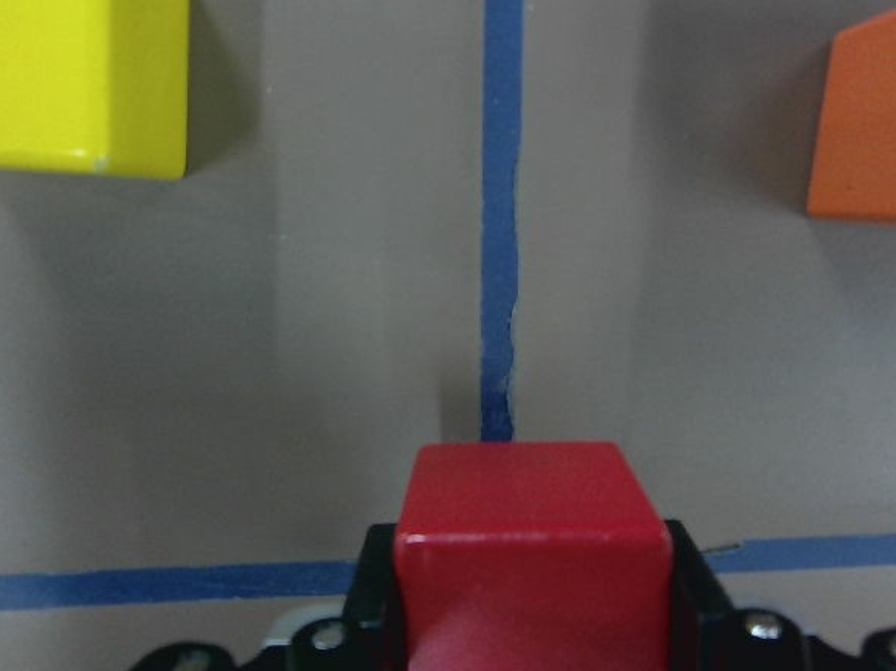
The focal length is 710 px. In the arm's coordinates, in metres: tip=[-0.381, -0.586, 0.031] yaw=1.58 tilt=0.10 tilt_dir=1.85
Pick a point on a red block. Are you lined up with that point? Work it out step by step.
Red block: at (530, 535)
Spot straight below the gripper: (522, 560)
Offset right in the picture ≈ -0.003 m
Offset up in the picture ≈ 0.018 m
Picture right, in the arm's axes = (cos(yaw), sin(yaw)) = (cos(1.58), sin(1.58)) = (-0.009, 1.000)
Picture up, in the arm's axes = (-sin(yaw), cos(yaw)) = (-1.000, -0.009)
Move = offset right × picture right + offset up × picture up = -0.003 × (-0.009, 1.000) + 0.018 × (-1.000, -0.009) = (-0.018, -0.003) m
New position = tip + move = (-0.381, -0.586) + (-0.018, -0.003) = (-0.399, -0.589) m
Length of the move = √((-0.018)² + (-0.003)²) = 0.018 m
Lined up (within 0.02 m)? 0.018 < 0.02, so yes
